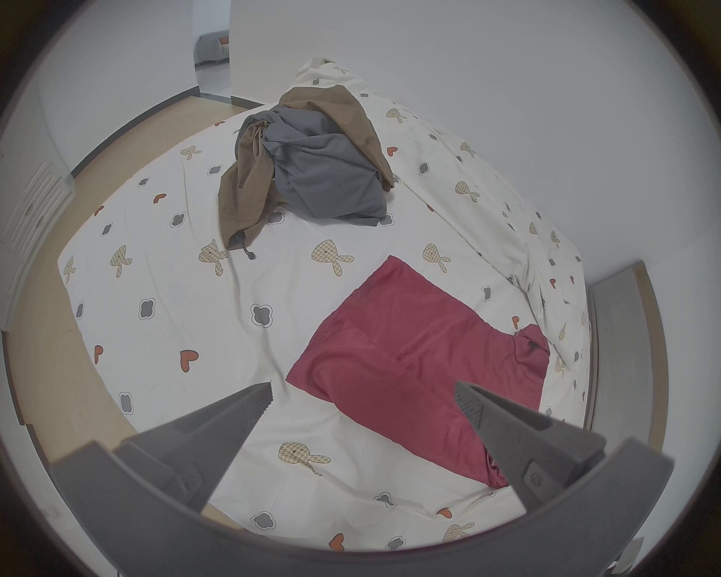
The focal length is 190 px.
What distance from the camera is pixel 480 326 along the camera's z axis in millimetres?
417

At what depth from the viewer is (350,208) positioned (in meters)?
0.407

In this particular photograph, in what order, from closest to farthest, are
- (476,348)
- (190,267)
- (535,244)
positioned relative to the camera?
(190,267)
(476,348)
(535,244)

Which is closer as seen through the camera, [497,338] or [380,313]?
[380,313]

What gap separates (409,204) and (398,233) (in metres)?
0.125

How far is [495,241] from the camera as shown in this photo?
50.9 centimetres

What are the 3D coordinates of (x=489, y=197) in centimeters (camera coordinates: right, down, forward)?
(43.1, -30.8, 54.0)

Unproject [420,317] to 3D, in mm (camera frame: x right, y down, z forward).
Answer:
(122, 57, 388)

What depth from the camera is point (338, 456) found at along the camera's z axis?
0.259 meters

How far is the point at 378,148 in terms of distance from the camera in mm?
352

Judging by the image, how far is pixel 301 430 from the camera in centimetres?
25.9

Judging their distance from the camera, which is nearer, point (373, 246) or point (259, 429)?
point (259, 429)

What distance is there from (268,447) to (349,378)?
0.176 m

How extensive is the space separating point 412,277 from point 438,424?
0.306m

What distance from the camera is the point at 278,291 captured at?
0.348 m

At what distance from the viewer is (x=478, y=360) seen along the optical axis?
38.9 cm

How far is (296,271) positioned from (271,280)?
5.1 cm

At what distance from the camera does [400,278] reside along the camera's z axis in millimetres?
410

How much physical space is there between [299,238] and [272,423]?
35.0 cm

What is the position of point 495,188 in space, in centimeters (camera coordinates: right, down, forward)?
(54.1, -40.3, 63.0)

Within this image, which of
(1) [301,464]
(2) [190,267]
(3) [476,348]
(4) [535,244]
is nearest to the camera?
(1) [301,464]

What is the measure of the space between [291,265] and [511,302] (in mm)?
609
